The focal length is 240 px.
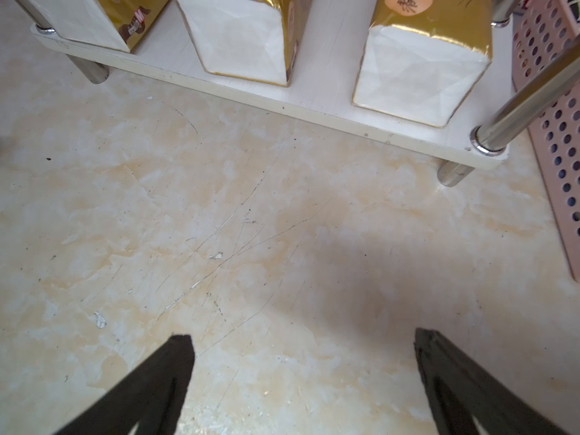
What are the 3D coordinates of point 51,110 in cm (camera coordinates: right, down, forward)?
(-30.2, -12.7, 32.3)

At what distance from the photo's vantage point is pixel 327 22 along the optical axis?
0.264 meters

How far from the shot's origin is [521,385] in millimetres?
205

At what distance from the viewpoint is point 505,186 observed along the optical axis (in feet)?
0.871

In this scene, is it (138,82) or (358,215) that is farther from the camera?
(138,82)

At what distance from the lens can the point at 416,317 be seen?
0.744 feet

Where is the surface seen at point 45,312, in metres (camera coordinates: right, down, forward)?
(-0.230, 0.083, 0.243)

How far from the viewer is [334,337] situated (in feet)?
0.738

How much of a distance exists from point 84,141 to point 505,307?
0.492 meters

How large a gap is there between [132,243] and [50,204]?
107 millimetres

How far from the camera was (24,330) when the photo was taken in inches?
9.41

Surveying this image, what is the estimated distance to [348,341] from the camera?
223mm

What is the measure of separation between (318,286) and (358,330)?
0.052m

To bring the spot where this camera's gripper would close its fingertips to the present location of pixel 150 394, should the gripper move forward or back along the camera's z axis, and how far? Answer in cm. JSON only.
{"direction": "back", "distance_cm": 1.8}

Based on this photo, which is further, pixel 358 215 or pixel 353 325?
pixel 358 215

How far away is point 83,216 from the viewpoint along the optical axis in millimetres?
274

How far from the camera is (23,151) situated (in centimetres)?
30.4

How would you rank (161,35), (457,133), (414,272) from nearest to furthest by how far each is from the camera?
(457,133) < (414,272) < (161,35)

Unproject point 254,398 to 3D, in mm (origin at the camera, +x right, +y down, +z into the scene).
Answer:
(-30, 145, 213)

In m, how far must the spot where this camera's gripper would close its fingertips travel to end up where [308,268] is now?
0.151

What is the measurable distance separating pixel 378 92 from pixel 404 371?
0.229 meters

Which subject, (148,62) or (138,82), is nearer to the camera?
(148,62)

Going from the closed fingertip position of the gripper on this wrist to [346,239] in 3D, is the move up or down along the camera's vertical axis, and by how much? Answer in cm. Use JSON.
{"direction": "up", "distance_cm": 2.9}

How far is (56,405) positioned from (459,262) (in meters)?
0.387

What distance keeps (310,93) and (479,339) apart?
0.267m

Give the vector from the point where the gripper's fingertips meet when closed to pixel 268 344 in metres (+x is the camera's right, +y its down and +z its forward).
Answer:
(-0.024, 0.059, 0.130)

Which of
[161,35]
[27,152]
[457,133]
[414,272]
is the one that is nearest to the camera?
[457,133]
